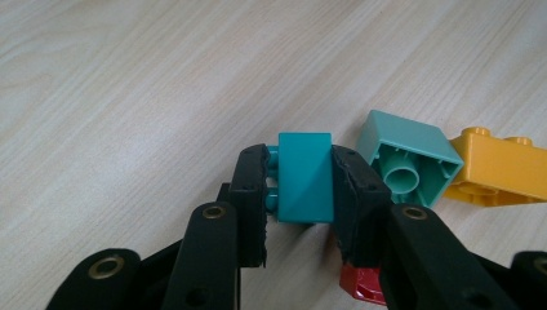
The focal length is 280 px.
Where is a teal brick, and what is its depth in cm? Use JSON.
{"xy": [305, 176], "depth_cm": 9.5}
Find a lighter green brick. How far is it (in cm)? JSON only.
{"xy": [408, 158], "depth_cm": 11.0}
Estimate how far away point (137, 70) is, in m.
0.141
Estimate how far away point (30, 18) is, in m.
0.147
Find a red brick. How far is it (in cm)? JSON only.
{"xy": [360, 286], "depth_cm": 8.4}
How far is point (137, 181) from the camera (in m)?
0.127
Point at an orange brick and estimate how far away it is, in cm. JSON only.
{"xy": [497, 169], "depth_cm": 9.9}
